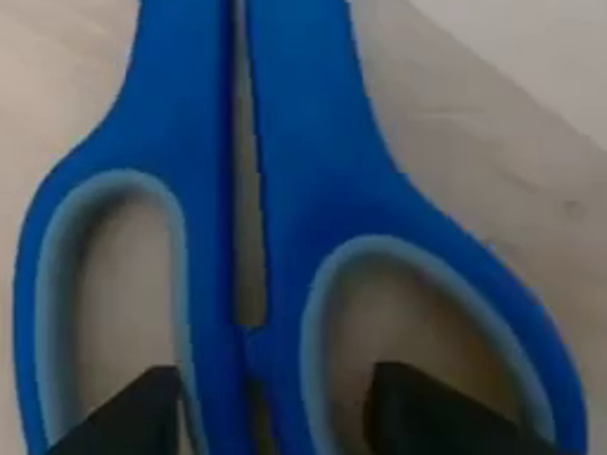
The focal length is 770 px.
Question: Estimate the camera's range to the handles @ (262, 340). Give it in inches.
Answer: 3.6 in.

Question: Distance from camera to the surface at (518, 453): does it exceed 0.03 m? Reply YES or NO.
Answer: YES.

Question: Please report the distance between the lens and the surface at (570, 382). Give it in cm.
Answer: 9.3 cm.

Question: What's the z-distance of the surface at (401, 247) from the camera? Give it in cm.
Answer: 8.8 cm.

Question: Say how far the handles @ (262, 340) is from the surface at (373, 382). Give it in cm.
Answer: 1.8 cm.

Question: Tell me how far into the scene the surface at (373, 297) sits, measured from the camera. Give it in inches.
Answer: 3.7 in.

